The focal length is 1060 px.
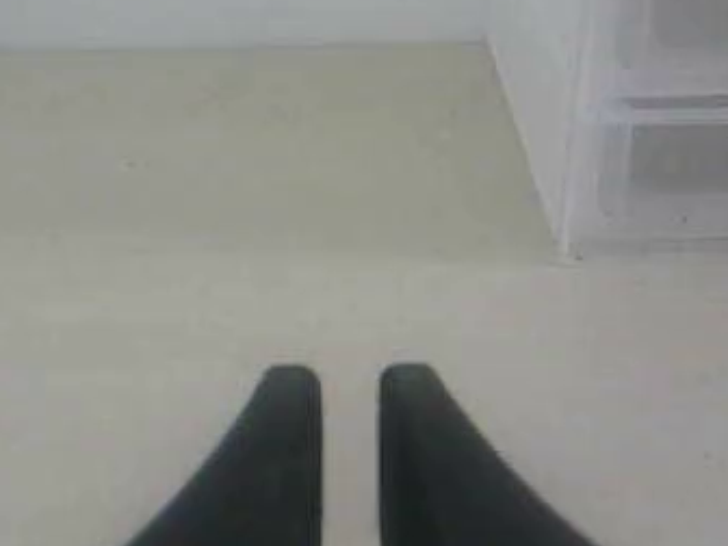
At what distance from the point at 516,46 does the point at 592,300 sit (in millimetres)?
171

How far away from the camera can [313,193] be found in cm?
52.3

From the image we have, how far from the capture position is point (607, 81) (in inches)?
17.01

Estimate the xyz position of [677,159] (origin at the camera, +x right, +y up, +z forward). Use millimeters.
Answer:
(134, 49, 456)

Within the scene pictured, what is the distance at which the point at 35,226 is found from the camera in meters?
0.50

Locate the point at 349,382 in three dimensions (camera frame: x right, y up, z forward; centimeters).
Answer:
(-0.5, -4.1, 40.9)

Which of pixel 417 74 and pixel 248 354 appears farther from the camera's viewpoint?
pixel 417 74

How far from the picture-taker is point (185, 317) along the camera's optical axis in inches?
17.42

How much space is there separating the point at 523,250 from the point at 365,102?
16.7 cm

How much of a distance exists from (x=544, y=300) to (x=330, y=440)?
122mm

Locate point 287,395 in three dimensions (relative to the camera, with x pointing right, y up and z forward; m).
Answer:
(-0.008, -0.012, 0.109)

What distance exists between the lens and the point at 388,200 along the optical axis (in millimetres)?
517

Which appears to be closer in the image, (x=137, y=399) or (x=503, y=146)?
(x=137, y=399)

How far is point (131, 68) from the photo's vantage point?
0.65 m

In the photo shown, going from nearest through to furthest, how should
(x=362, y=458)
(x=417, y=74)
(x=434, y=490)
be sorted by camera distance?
(x=434, y=490)
(x=362, y=458)
(x=417, y=74)

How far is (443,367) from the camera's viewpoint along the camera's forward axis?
1.365 ft

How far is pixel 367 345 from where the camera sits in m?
0.43

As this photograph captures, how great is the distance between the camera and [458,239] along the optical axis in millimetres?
489

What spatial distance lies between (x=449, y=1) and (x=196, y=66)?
162mm

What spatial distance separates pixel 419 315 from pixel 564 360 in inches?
2.44

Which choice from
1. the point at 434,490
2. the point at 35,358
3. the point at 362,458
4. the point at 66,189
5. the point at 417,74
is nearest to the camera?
the point at 434,490

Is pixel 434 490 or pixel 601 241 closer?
pixel 434 490

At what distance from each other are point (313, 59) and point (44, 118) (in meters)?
0.17
